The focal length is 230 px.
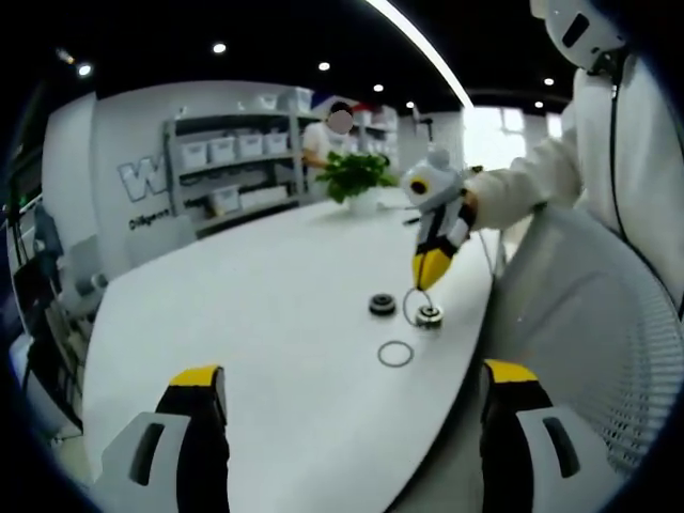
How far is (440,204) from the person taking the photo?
0.290m

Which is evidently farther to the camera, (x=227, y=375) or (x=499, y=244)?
(x=499, y=244)

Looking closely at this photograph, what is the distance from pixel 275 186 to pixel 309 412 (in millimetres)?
3155

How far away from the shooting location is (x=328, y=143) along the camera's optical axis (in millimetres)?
1639

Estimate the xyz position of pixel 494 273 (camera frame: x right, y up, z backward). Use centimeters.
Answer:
(32.1, -2.5, -42.8)

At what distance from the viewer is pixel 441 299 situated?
357 mm

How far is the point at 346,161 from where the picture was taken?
93.2 cm

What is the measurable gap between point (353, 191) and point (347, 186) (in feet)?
0.113

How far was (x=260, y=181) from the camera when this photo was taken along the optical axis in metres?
2.769

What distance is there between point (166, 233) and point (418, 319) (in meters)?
1.327

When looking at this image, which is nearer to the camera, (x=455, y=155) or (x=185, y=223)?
(x=185, y=223)

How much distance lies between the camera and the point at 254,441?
0.155 meters

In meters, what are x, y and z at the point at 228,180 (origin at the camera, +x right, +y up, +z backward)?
(-1.498, 1.016, -2.415)

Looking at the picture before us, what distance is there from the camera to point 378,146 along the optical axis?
4.007 m

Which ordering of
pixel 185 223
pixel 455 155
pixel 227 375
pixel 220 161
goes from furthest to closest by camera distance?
pixel 455 155, pixel 220 161, pixel 185 223, pixel 227 375

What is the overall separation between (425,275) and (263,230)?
0.874 metres

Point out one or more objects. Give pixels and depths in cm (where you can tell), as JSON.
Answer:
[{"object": "potted plant", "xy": [357, 176], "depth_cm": 91.5}, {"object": "loose ring", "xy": [394, 354]}]

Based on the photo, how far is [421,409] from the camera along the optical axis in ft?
0.601
